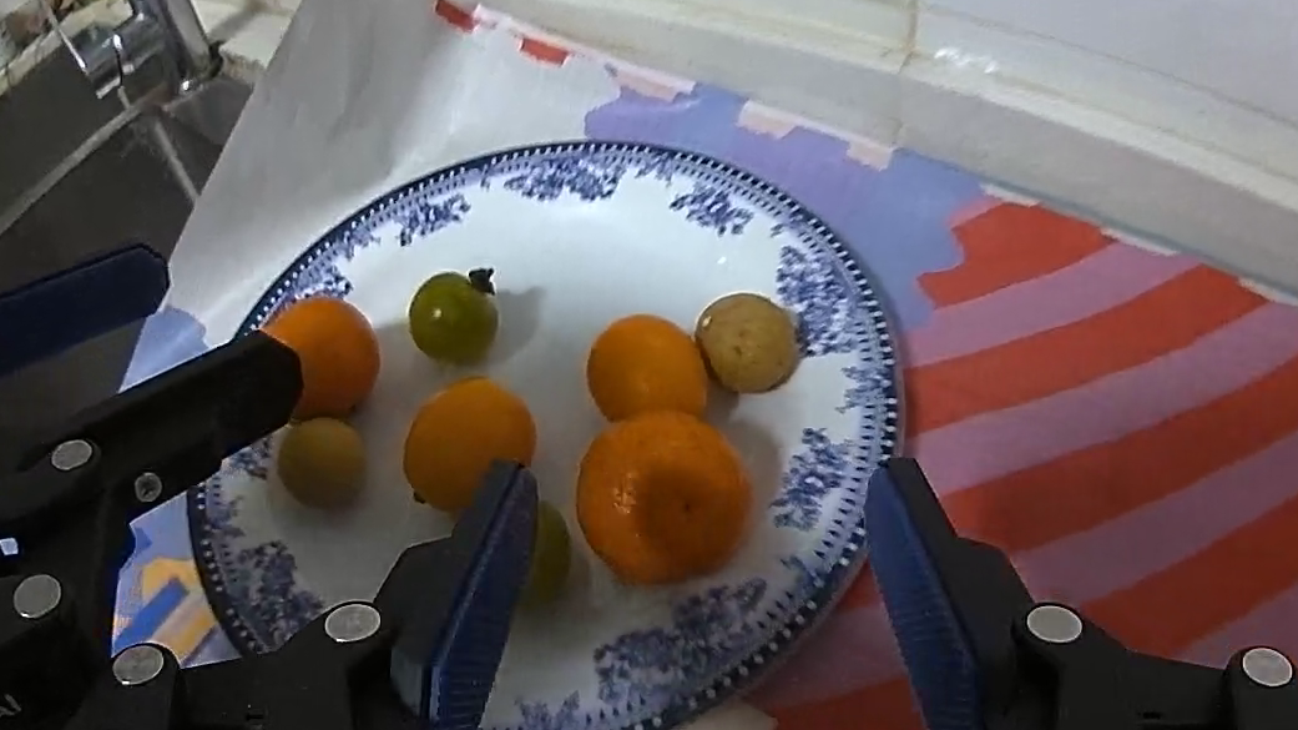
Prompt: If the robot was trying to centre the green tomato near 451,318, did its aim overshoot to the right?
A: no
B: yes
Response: B

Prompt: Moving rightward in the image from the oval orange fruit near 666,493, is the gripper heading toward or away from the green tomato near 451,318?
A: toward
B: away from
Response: B

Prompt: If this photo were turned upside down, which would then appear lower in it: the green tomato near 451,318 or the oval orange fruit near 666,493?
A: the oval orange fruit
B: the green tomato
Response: B

